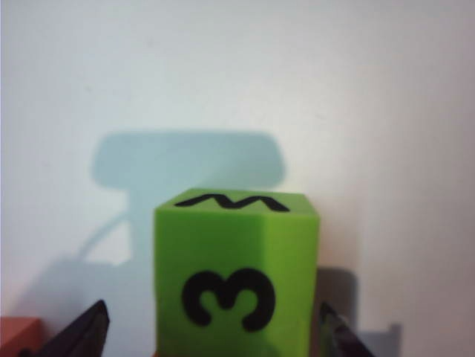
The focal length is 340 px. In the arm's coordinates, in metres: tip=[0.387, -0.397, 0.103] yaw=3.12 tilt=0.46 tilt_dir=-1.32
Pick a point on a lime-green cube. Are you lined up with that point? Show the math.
Lime-green cube: at (236, 251)
Where the gripper would land: (218, 299)
Gap right in the picture ≈ 0.006 m
Gap up in the picture ≈ 0.015 m
Picture right, in the arm's axes = (cos(yaw), sin(yaw)) = (cos(3.12), sin(3.12)) = (-1.000, 0.022)
Picture up, in the arm's axes = (-sin(yaw), cos(yaw)) = (-0.022, -1.000)
Move = gap right * picture right + gap up * picture up = 0.006 * (-1.000, 0.022) + 0.015 * (-0.022, -1.000) = (-0.006, -0.015) m
Target = tip + move = (0.387, -0.397) + (-0.006, -0.015) = (0.381, -0.412) m
Distance to move = sqrt((-0.006)^2 + (-0.015)^2) = 0.016 m
Lined up (within 0.02 m)? 0.016 < 0.02, so yes
